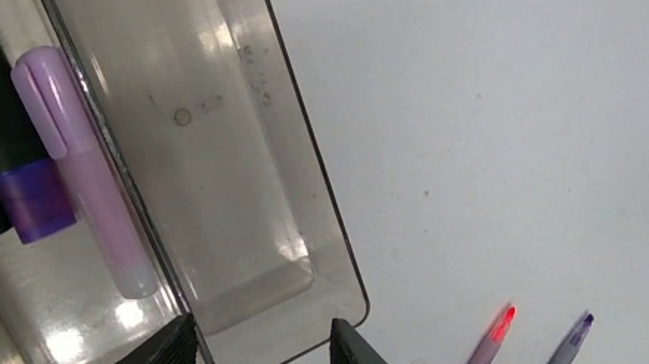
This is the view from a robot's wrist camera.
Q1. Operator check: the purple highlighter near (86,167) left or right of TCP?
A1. To grasp the purple highlighter near (86,167), the jaws have to slide left.

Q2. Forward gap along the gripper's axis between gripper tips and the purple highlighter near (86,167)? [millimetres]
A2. Along the tool axis, the purple highlighter near (86,167) sits beyond the tool tip by 108 mm.

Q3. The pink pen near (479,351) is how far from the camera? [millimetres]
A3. From the lens, the pink pen near (479,351) is about 376 mm away.

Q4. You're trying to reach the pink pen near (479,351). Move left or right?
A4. Horizontally, the pink pen near (479,351) is offset from the gripper to the right.

